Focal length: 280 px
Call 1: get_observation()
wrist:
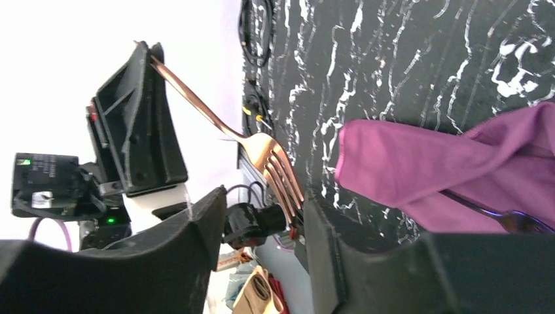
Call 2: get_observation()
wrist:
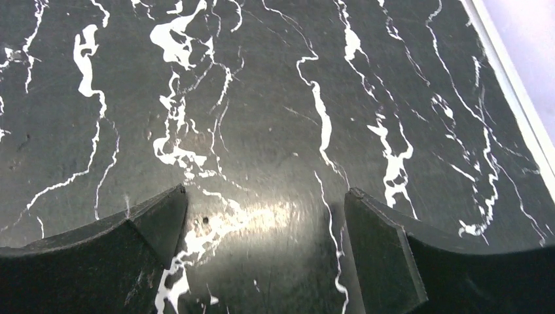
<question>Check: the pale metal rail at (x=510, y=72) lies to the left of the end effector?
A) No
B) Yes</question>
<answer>A</answer>
